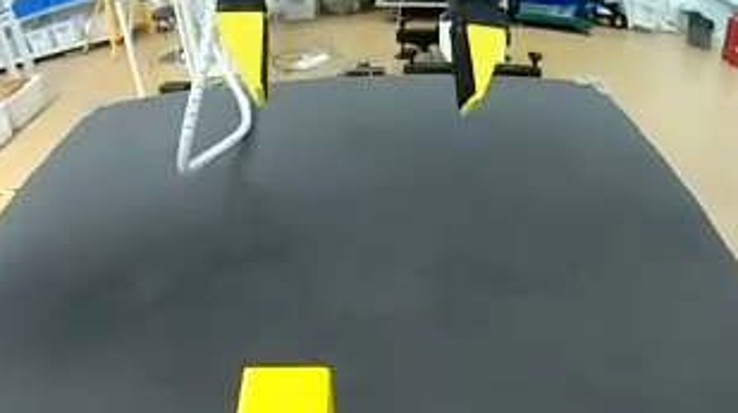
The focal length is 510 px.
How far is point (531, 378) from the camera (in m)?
0.26
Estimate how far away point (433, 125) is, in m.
0.47
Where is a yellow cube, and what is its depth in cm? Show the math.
Pixel: (280, 395)
Endpoints: (240, 397), (333, 397)
Apparent size = 333 - 240 = 93 px
Actual size ≈ 3.1 cm
Distance from the camera = focal length · actual size / apparent size = 510 · 3.1 / 93 = 17.0 cm
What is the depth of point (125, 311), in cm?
33.2
